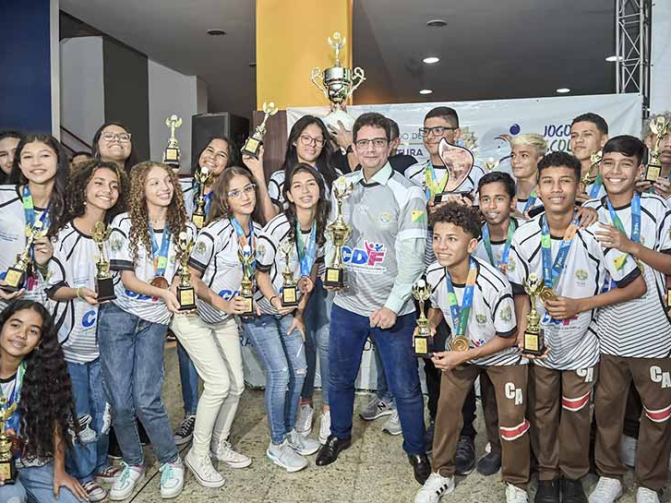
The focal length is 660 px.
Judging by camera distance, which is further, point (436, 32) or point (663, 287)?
point (436, 32)

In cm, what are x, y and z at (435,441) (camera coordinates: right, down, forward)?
(48, 91, 314)

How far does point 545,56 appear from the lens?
953 cm

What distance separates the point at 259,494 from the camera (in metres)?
3.24

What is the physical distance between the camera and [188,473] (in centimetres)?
345

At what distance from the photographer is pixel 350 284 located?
3331 mm

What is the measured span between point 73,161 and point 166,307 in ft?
4.50

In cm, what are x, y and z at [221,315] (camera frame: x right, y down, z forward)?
(-58, 33, 339)

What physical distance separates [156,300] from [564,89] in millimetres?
10502

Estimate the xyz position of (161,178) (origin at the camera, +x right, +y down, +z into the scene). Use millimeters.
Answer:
(-829, -349, 3176)

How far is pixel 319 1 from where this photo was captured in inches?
249

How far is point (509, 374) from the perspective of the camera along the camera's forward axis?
2953 millimetres

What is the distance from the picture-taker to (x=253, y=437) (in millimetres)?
3926

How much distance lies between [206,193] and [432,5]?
174 inches

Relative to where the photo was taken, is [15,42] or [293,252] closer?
[293,252]

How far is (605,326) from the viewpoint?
9.54 ft

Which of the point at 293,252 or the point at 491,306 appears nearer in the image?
the point at 491,306

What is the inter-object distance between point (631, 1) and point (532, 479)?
14.1 feet

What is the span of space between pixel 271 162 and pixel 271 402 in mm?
2368

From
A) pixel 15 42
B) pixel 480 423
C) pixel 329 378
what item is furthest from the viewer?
pixel 15 42

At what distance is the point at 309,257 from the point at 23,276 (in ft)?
4.47

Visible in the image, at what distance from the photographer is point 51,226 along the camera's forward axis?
3120mm

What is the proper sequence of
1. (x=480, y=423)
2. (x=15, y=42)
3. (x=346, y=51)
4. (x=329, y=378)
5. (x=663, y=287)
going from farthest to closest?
(x=15, y=42) > (x=346, y=51) > (x=480, y=423) > (x=329, y=378) > (x=663, y=287)
